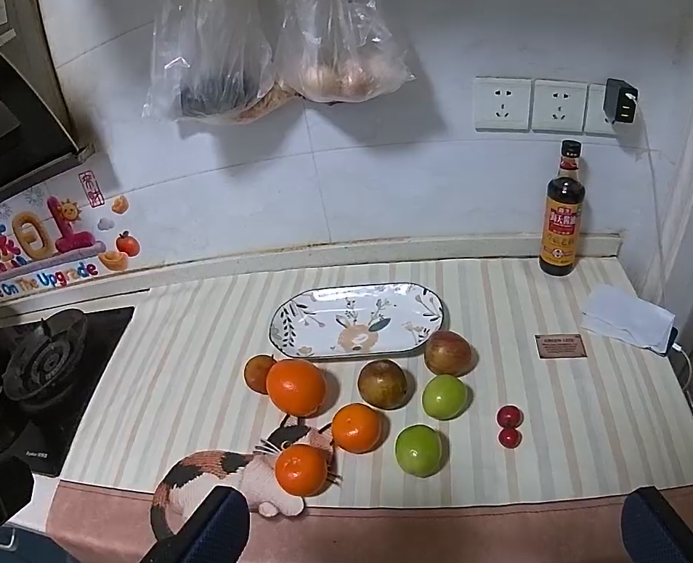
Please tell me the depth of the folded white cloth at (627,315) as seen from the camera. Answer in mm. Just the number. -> 600
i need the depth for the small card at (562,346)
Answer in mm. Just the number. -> 604
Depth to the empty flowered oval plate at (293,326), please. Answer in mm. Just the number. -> 727
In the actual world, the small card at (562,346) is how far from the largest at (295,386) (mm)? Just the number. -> 390
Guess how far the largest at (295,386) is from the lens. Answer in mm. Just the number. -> 567
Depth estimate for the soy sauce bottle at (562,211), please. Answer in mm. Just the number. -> 651
